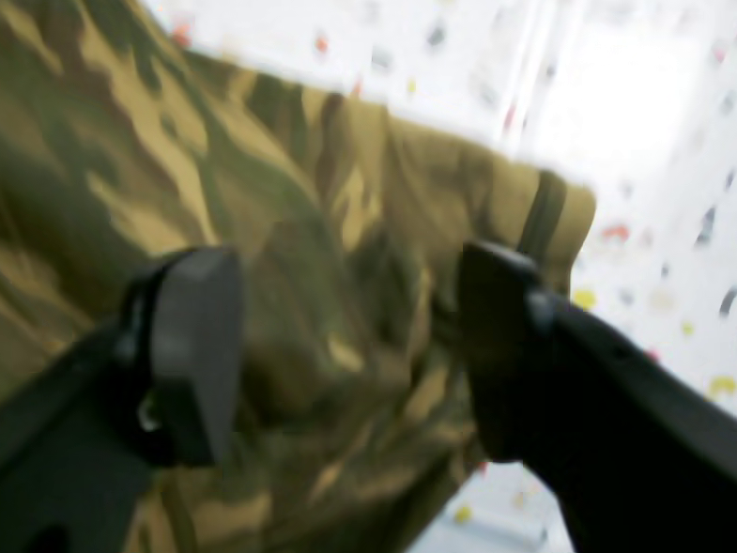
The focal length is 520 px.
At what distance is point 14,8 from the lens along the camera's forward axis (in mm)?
198

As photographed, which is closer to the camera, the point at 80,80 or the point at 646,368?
the point at 646,368

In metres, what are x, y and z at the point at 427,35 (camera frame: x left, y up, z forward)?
(-0.024, 0.101, 0.219)

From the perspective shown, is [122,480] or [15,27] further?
[15,27]

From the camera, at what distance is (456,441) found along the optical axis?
226 millimetres

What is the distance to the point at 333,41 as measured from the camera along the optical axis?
0.699 feet

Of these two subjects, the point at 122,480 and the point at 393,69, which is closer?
the point at 122,480

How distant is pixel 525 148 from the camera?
0.228 metres

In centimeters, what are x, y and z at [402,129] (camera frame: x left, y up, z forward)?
(-1.4, 6.1, 21.8)

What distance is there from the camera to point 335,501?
0.698 feet

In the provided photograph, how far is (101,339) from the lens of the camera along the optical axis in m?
0.080

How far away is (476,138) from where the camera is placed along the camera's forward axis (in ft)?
0.731

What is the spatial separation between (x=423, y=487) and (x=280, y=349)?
0.302 feet

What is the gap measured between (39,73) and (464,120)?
0.565ft

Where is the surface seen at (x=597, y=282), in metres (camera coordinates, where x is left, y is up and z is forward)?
(-0.103, -0.003, 0.237)

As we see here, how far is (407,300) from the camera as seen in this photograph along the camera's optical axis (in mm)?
216

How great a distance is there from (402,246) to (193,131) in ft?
0.318

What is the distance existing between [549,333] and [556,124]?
0.174 m

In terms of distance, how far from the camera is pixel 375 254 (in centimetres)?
21.6

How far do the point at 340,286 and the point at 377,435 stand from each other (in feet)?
0.215

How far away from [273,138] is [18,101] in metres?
0.099
